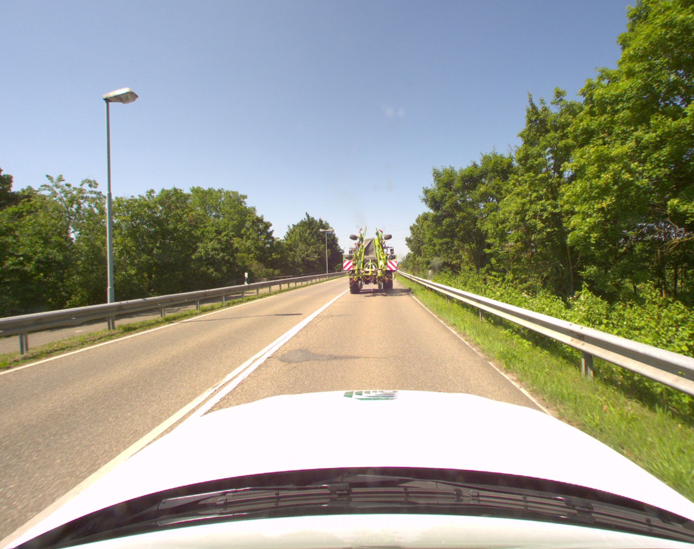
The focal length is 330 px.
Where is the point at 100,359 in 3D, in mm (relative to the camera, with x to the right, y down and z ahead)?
(-4125, 1407, 5946)

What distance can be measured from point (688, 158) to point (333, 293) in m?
15.4

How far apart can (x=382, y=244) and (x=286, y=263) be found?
33807 mm

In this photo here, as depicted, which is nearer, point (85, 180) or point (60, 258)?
point (60, 258)

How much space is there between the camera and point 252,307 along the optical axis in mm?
12963

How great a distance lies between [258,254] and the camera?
42.5 meters

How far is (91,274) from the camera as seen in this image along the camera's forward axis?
1460 cm

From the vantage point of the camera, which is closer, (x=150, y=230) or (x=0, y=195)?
(x=150, y=230)

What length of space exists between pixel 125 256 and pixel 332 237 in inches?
2011

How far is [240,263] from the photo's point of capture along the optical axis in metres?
39.6

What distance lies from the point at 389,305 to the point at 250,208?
180 feet

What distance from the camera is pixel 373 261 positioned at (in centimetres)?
1776

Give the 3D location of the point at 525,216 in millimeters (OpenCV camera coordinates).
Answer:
(6338, -2014, 11412)

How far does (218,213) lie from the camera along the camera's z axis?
196 ft

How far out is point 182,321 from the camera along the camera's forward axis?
9897mm

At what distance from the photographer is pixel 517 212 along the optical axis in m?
11.4

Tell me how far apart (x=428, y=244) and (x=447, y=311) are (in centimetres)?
3128

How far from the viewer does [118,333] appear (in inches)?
320

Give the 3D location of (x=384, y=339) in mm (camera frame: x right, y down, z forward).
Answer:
(765, 1289, 6734)

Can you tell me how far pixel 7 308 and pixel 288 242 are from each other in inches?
1850

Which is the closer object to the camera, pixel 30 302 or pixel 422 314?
pixel 422 314

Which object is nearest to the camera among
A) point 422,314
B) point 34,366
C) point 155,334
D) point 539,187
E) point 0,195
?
point 34,366

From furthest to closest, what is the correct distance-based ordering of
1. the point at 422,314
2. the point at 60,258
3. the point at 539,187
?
the point at 60,258
the point at 539,187
the point at 422,314
